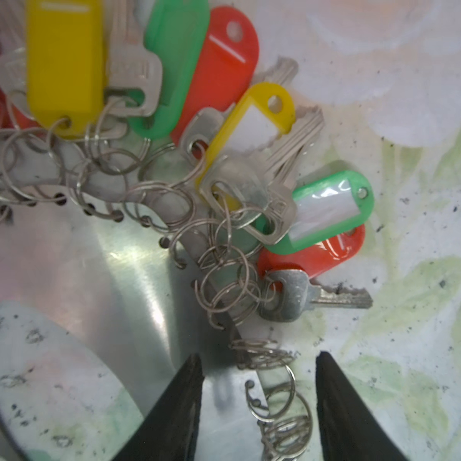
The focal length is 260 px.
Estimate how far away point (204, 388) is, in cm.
11.3
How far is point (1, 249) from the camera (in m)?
0.094
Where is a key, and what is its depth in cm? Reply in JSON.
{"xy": [304, 296], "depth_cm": 11.1}
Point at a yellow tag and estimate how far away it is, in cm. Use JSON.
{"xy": [65, 64], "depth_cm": 8.1}
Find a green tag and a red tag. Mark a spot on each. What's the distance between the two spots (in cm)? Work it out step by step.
Green tag: at (175, 32), depth ≈ 8.6 cm
Red tag: at (229, 55), depth ≈ 9.1 cm
Gap across the image ≈ 1.8 cm
Depth gap = 9.1 - 8.6 = 0.5 cm
Distance = sqrt(gap across the image^2 + depth gap^2) = sqrt(1.8^2 + 0.5^2) = 1.9 cm
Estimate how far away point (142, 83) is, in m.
0.086
